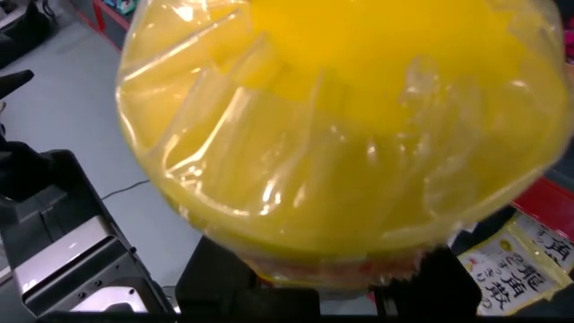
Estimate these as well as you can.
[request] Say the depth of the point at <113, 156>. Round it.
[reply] 1.5 meters
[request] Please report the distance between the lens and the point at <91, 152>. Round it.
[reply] 1.6 meters
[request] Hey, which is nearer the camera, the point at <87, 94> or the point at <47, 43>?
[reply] the point at <87, 94>
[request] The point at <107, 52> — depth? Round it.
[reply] 1.9 meters
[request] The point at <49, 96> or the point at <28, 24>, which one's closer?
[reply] the point at <49, 96>
